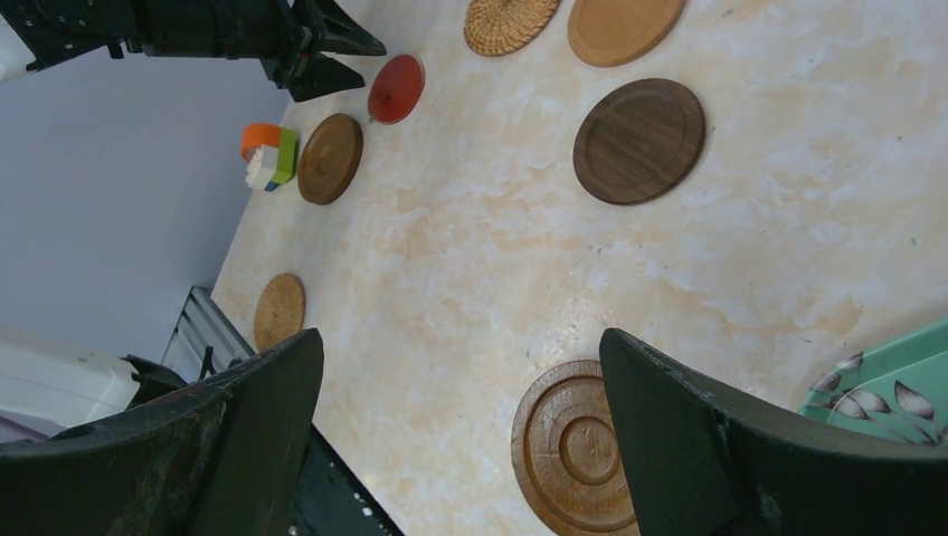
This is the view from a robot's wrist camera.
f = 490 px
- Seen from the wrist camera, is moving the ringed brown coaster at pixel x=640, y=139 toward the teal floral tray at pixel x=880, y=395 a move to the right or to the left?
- Right.
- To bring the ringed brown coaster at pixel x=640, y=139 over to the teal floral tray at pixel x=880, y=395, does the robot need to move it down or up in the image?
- Down.
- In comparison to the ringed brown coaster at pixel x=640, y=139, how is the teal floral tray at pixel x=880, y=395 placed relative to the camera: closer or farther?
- Closer.
